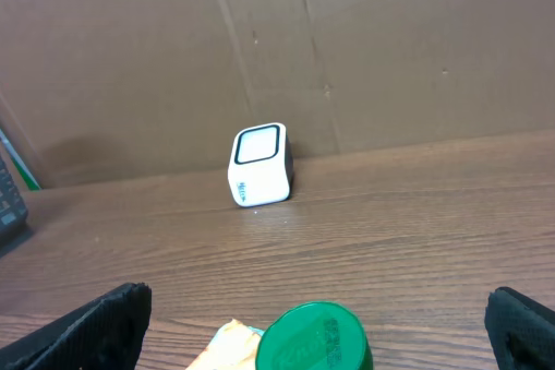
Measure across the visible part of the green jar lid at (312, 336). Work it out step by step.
Physical span ≈ 6.2 cm
Endpoints: (263, 336), (365, 336)
Span in pixels = 365 - 263 = 102 px
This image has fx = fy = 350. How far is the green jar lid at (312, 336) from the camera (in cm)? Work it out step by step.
Depth = focal length · physical span / span in pixels = 350 · 6.2 / 102 = 21.3 cm
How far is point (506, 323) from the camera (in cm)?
8.4
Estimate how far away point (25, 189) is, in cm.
93.3
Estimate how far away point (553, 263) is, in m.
0.315
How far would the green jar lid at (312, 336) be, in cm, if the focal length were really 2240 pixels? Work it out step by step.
Depth = focal length · physical span / span in pixels = 2240 · 6.2 / 102 = 136.2 cm
